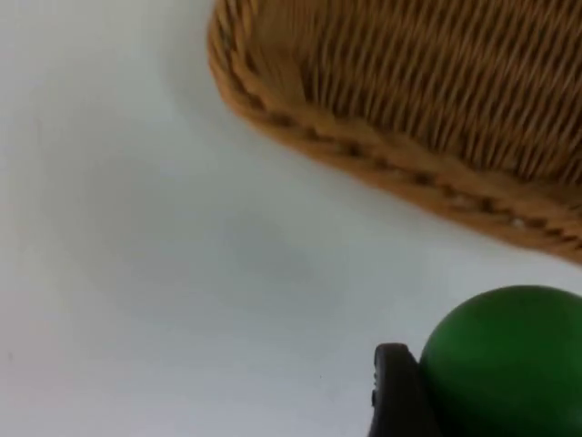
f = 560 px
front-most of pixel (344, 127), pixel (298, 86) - pixel (344, 127)
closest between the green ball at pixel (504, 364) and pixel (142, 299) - the green ball at pixel (504, 364)
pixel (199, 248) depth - 10.2 in
